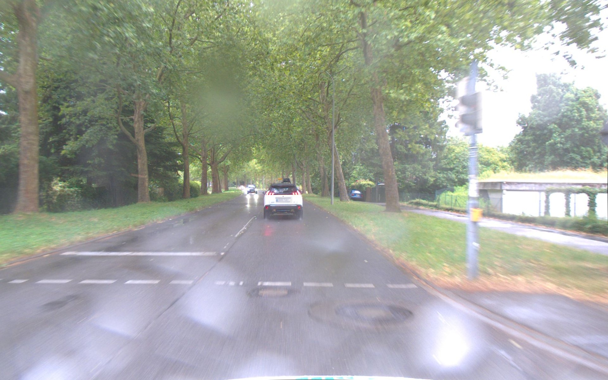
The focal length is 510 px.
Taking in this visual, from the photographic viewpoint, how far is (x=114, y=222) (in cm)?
1692

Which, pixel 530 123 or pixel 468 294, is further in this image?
pixel 530 123

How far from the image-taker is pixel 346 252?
11.7 m

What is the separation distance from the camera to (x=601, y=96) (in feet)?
200

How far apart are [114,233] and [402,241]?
859 centimetres

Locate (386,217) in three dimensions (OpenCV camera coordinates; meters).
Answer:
(2.91, 1.11, 19.31)

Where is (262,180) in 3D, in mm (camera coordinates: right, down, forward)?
(-1990, -262, 21871)

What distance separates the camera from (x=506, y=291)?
7478mm

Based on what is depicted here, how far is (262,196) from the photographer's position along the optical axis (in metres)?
22.1

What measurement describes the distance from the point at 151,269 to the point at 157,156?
130 feet

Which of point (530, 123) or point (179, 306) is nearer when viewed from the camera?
point (179, 306)

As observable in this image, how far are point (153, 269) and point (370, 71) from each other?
15.1 metres

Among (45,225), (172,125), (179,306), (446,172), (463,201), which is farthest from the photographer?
(172,125)

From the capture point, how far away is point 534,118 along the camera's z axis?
198 feet

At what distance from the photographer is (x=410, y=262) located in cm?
989

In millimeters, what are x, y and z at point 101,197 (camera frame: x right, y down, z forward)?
(-16258, 788, 40016)

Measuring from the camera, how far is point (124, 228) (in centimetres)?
1655

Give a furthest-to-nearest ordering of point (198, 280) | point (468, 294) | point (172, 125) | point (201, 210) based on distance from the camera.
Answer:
point (172, 125)
point (201, 210)
point (198, 280)
point (468, 294)

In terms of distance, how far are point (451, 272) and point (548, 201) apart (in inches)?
1323

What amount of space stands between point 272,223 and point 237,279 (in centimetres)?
1358

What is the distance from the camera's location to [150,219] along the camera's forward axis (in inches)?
788

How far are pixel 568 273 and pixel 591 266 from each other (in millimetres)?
557
